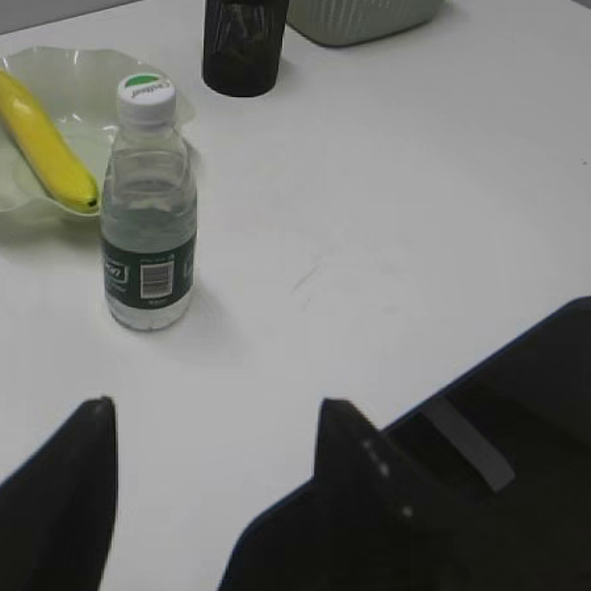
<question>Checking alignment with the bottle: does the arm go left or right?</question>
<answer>Left.</answer>
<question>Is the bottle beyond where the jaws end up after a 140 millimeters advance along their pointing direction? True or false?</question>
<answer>True.</answer>
